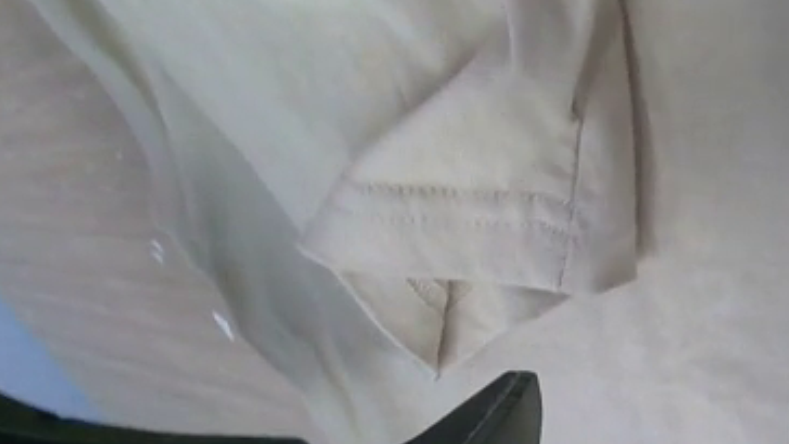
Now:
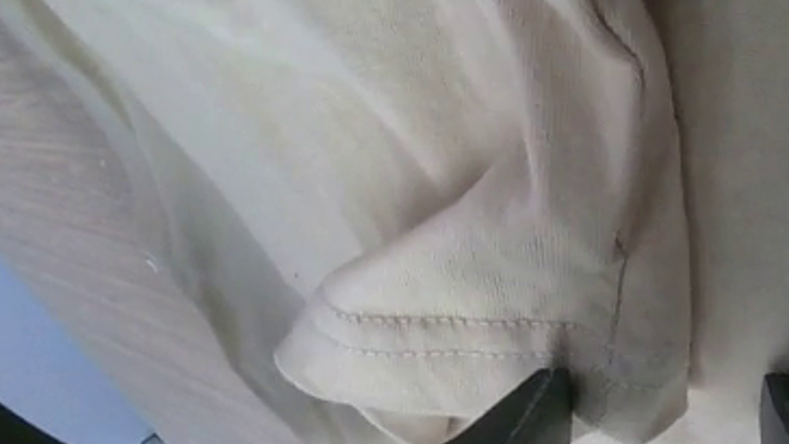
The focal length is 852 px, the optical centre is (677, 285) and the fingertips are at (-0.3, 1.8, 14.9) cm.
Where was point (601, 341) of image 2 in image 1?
[563, 202]
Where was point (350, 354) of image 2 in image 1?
[360, 221]
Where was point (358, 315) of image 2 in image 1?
[370, 185]
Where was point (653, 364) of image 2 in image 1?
[605, 216]
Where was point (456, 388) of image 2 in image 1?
[444, 251]
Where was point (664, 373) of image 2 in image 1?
[615, 226]
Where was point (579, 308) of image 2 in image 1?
[545, 174]
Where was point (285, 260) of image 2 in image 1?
[294, 206]
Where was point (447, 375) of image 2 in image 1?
[438, 239]
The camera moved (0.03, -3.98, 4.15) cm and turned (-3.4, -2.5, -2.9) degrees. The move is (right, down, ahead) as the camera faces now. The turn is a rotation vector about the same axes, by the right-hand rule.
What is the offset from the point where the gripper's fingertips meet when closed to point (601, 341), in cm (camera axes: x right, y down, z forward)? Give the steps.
Match in image 1: (563, 202)
Lens distortion: small
Without the rotation = (563, 202) rotated by (3.4, 2.5, 2.9) degrees = (606, 146)
Shift in y = 146 - 341 = -195 px
Pixels from centre = 146 - 285 = -139 px
Depth = (focal length × move down - pixels from centre × move ahead) / shift = (852 × (-3.98) - (-139) × 4.15) / (-195) = (-3390.96 - (-576.85)) / (-195) = -2814.11 / (-195) = 14.4 cm
Right of the camera = (x - centre x) × depth / focal length = (601 - 677) × 14.4 / 852 = -1.3 cm
Down from the camera = (y - centre y) × depth / focal length = (341 - 285) × 14.4 / 852 = 0.9 cm
From the fingertips = (right, down, depth) - fingertips = (-1.3, 0.9, 14.4) - (-0.3, 1.8, 14.9) = (-1.0, -0.9, -0.5) cm
If I closed now, would that point be between the fingertips? yes
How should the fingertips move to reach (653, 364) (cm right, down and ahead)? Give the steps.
Match in image 1: (605, 216)
Lens distortion: small
Without the rotation = (605, 216) rotated by (3.4, 2.5, 2.9) degrees = (647, 162)
Shift in y = 162 - 364 = -202 px
Pixels from centre = 162 - 285 = -123 px
Depth = (focal length × move down - pixels from centre × move ahead) / shift = (852 × (-3.98) - (-123) × 4.15) / (-202) = (-3390.96 - (-510.45)) / (-202) = -2880.51 / (-202) = 14.3 cm
Right of the camera = (x - centre x) × depth / focal length = (653 - 677) × 14.3 / 852 = -0.4 cm
Down from the camera = (y - centre y) × depth / focal length = (364 - 285) × 14.3 / 852 = 1.3 cm
From the fingertips = (right, down, depth) - fingertips = (-0.4, 1.3, 14.3) - (-0.3, 1.8, 14.9) = (-0.1, -0.5, -0.6) cm
If I closed now, would that point be between the fingertips? yes
